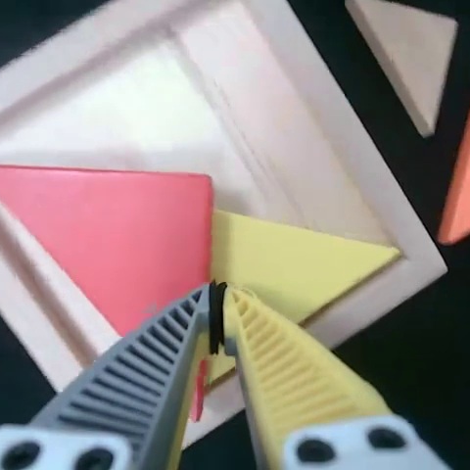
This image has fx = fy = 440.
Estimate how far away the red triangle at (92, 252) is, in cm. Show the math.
Real span ≈ 4.0 cm
Edge pixels: (90, 300), (96, 170)
Span in the image = √((96 − 90)² + (300 − 170)²) = 130 px
Depth = focal length × real span ÷ span in the image = 440 × 4.0 ÷ 130 = 13.5 cm
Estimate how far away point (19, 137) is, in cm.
13.9
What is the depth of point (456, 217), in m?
0.143
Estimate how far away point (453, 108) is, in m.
0.149
